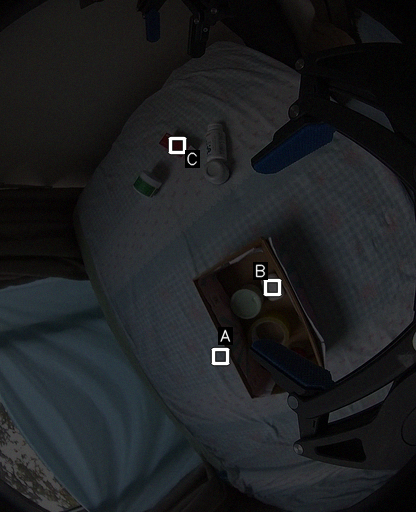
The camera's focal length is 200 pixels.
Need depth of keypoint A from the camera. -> about 47.8 cm
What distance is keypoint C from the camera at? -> about 45.7 cm
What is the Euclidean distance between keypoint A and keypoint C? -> about 57.2 cm
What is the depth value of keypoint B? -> about 38.8 cm
